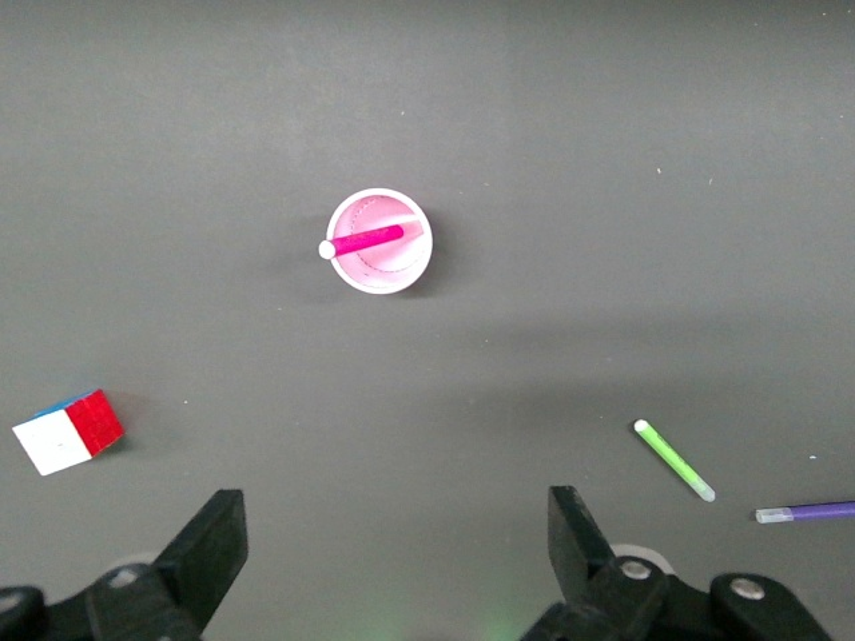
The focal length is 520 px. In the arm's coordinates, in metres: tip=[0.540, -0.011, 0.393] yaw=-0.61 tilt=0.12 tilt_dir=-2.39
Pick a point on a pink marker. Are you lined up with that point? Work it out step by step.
Pink marker: at (352, 243)
Spot straight below the gripper: (431, 307)
Offset right in the picture ≈ -0.063 m
Offset up in the picture ≈ 0.074 m
Picture right, in the arm's axes = (cos(yaw), sin(yaw)) = (cos(-0.61), sin(-0.61)) = (0.820, -0.573)
Picture up, in the arm's axes = (-sin(yaw), cos(yaw)) = (0.573, 0.820)
Move = offset right * picture right + offset up * picture up = -0.063 * (0.820, -0.573) + 0.074 * (0.573, 0.820) = (-0.009, 0.097) m
Target = tip + move = (0.540, -0.011) + (-0.009, 0.097) = (0.531, 0.086) m
Length of the move = sqrt((-0.009)^2 + 0.097^2) = 0.097 m
Lined up (within 0.02 m)? 0.097 >= 0.02, so no
